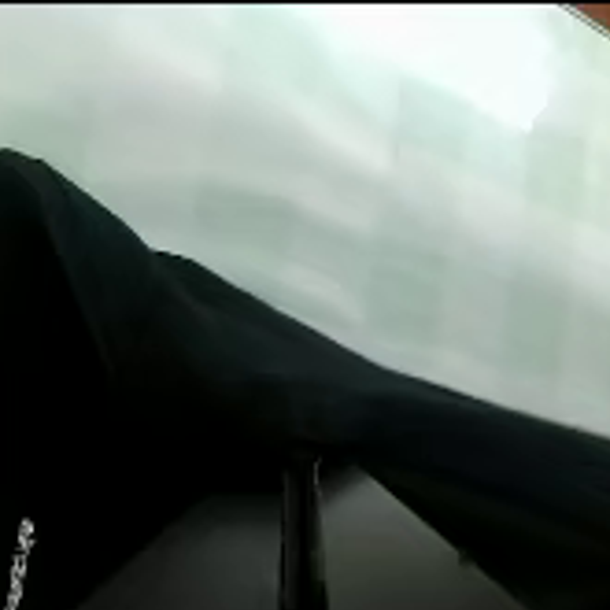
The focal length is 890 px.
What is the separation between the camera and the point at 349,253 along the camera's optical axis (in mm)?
326

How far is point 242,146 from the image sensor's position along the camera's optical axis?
0.993ft

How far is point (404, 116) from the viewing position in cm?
34.3

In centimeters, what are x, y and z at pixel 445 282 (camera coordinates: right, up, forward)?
(5.6, 0.9, 35.2)

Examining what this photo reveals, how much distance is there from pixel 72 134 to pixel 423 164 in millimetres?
140

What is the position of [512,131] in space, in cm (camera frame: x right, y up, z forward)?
(8.7, 7.4, 37.7)

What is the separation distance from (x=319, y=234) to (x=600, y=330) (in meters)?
0.15

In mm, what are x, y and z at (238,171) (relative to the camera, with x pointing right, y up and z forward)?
(-22, 45, 302)

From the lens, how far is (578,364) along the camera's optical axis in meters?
0.39

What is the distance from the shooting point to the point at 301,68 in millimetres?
317

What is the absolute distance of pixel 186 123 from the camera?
0.956 feet

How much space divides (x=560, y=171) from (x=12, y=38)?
0.24 m

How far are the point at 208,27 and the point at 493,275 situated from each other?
0.15m

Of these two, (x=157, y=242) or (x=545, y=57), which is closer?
(x=157, y=242)

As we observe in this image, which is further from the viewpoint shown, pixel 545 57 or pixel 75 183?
pixel 545 57

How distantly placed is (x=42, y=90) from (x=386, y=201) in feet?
0.43

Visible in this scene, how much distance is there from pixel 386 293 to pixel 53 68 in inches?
5.58

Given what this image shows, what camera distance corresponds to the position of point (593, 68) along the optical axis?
408 mm

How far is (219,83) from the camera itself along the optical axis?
29.9cm

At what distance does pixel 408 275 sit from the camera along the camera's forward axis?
0.34 metres
